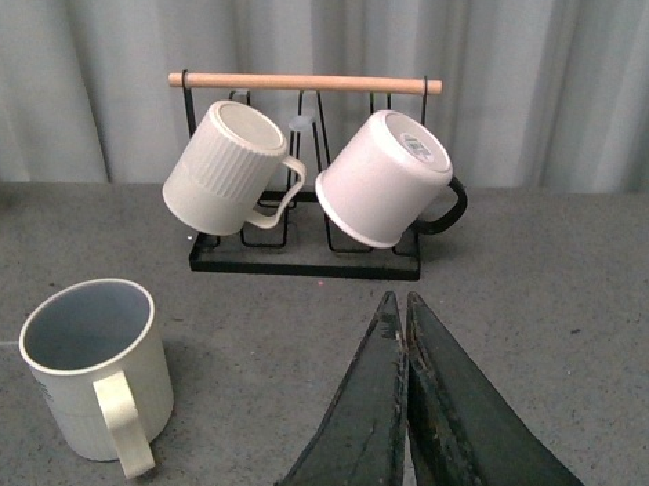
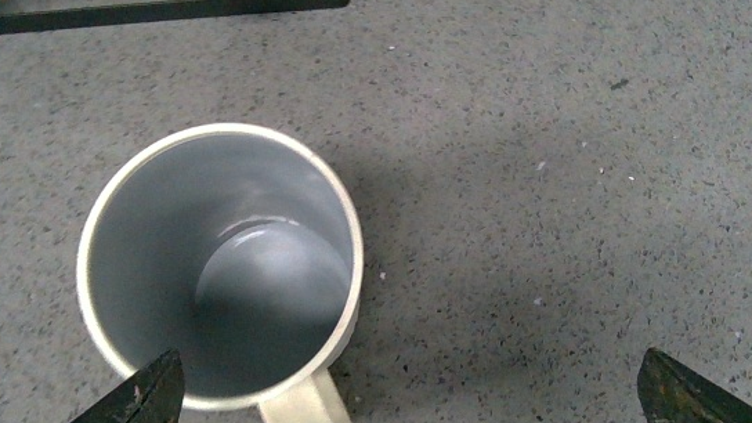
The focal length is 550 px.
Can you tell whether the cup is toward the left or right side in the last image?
left
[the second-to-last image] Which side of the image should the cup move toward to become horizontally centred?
right
